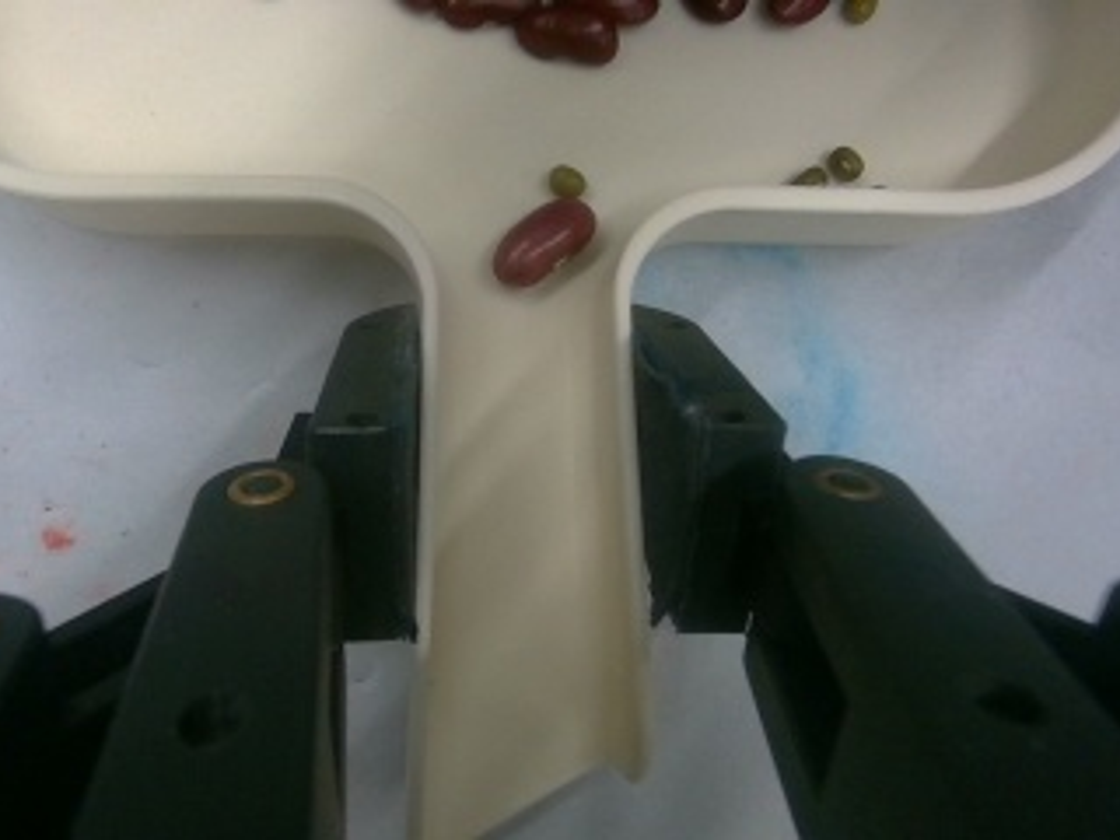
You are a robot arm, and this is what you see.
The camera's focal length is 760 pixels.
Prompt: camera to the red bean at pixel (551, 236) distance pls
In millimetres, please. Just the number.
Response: 104

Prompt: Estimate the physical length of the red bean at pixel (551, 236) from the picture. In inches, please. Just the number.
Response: 0.6

